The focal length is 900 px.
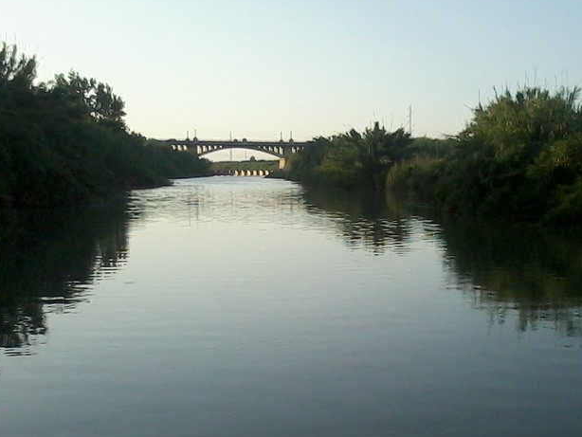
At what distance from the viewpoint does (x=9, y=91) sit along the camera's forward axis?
4648cm

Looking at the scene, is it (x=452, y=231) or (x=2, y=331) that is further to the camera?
(x=452, y=231)

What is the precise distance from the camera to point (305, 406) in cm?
792

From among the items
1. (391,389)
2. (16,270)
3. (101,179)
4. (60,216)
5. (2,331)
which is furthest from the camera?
(101,179)

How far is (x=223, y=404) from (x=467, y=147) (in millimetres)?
34693

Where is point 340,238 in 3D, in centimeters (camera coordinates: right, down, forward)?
(153, 61, 2761)

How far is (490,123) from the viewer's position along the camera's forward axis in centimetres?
4131

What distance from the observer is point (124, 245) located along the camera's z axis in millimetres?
25775

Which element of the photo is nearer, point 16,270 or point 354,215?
point 16,270

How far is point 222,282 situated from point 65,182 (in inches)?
1181

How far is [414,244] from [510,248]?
280 cm

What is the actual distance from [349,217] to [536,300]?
26.0 metres

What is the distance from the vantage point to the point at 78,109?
59309mm

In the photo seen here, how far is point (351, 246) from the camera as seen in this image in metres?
24.4

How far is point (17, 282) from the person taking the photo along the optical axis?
1688 centimetres

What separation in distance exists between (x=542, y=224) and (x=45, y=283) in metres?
21.4

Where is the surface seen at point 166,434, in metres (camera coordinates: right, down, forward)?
(-0.99, 1.72, 7.13)

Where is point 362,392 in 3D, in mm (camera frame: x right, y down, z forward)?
(672, 1639, 8367)

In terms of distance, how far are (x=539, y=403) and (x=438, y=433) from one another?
4.43ft

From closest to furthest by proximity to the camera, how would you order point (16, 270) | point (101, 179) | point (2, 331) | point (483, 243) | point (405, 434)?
point (405, 434)
point (2, 331)
point (16, 270)
point (483, 243)
point (101, 179)

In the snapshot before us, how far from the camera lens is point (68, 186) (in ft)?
152

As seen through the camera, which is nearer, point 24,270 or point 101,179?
point 24,270

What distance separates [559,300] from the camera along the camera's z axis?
46.6 ft
